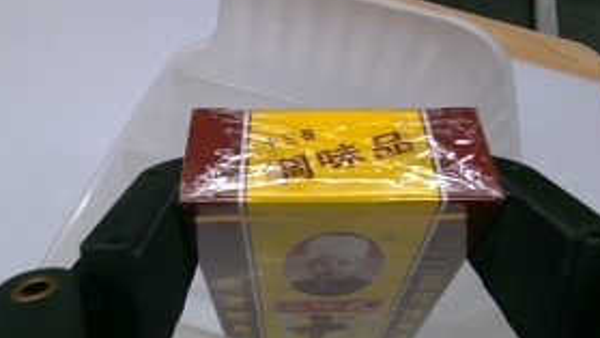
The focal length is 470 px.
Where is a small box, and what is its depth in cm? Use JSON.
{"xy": [340, 201], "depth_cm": 8.0}
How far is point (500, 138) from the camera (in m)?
0.181
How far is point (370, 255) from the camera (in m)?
0.092
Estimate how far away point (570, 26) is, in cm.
157.8
